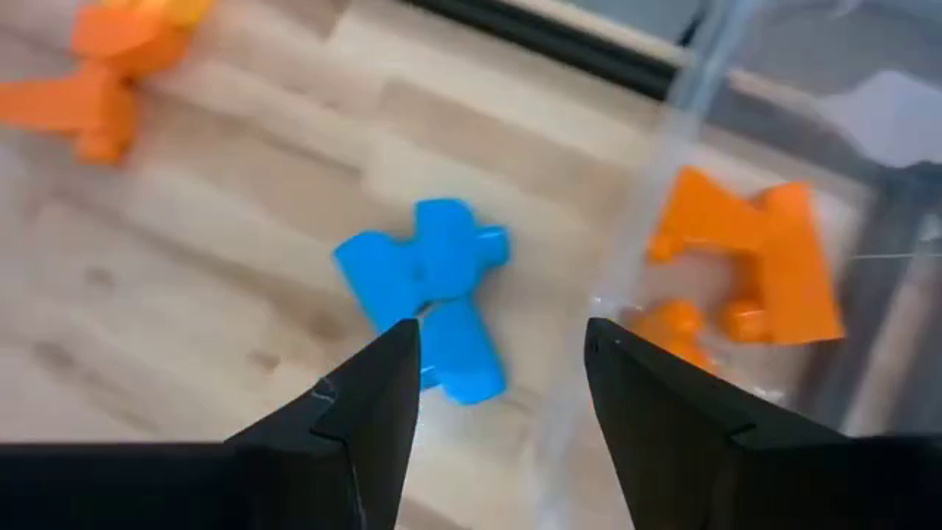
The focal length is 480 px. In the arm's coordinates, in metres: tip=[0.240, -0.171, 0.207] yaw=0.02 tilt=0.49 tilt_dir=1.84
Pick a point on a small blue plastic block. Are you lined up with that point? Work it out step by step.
Small blue plastic block: pixel (420, 273)
Where the gripper would land: (526, 325)
Error right in the picture ~ -0.066 m
Error up in the picture ~ 0.032 m
Picture right, in the arm's axes = (cos(yaw), sin(yaw)) = (cos(0.02), sin(0.02)) = (1.000, 0.020)
Picture up, in the arm's axes = (-sin(yaw), cos(yaw)) = (-0.020, 1.000)
Move = error right * picture right + error up * picture up = -0.066 * (1.000, 0.020) + 0.032 * (-0.020, 1.000) = (-0.067, 0.031) m
Target = tip + move = (0.240, -0.171) + (-0.067, 0.031) = (0.173, -0.140) m
Distance to move = sqrt((-0.067)**2 + 0.031**2) = 0.074 m
Lined up (within 0.02 m)? 0.074 >= 0.02, so no
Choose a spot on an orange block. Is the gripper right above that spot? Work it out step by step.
Orange block: pixel (711, 221)
Where the gripper would land: (526, 325)
Error right in the picture ~ 0.112 m
Error up in the picture ~ 0.063 m
Picture right, in the arm's axes = (cos(yaw), sin(yaw)) = (cos(0.02), sin(0.02)) = (1.000, 0.020)
Picture up, in the arm's axes = (-sin(yaw), cos(yaw)) = (-0.020, 1.000)
Move = error right * picture right + error up * picture up = 0.112 * (1.000, 0.020) + 0.063 * (-0.020, 1.000) = (0.111, 0.065) m
Target = tip + move = (0.240, -0.171) + (0.111, 0.065) = (0.351, -0.106) m
Distance to move = sqrt(0.111**2 + 0.065**2) = 0.129 m
Lined up (within 0.02 m)? 0.129 >= 0.02, so no
